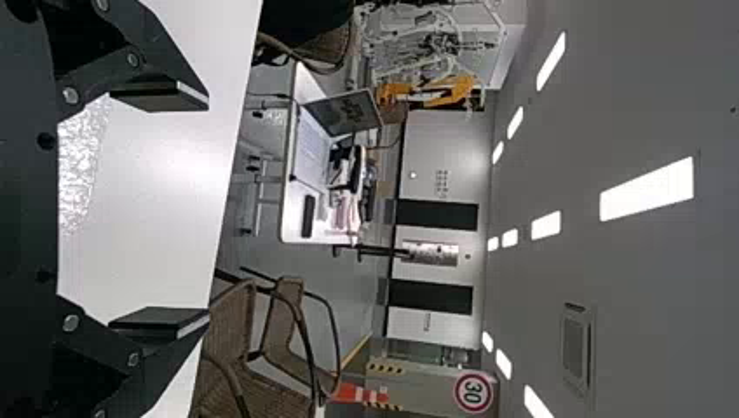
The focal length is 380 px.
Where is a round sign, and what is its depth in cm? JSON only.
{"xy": [473, 387], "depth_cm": 435.1}
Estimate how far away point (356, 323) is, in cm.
663.9
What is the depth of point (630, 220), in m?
2.995
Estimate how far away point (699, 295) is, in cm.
215.8
